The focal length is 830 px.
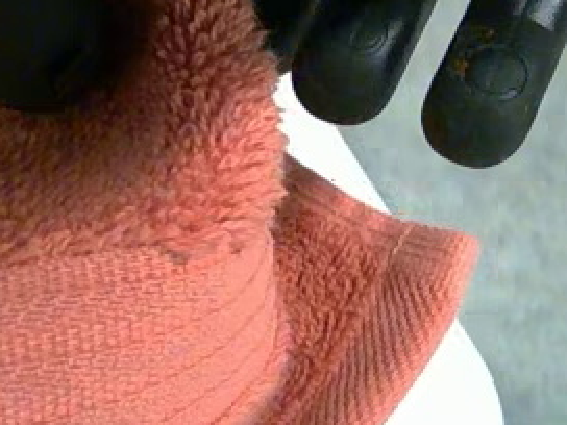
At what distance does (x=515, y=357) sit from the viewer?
64.9 centimetres

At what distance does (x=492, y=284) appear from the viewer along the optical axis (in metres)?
0.631

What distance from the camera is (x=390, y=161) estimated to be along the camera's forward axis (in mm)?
617

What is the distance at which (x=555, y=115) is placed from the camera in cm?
56.7

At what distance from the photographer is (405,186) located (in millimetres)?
621

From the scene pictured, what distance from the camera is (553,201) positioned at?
23.28 inches

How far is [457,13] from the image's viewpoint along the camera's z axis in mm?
559
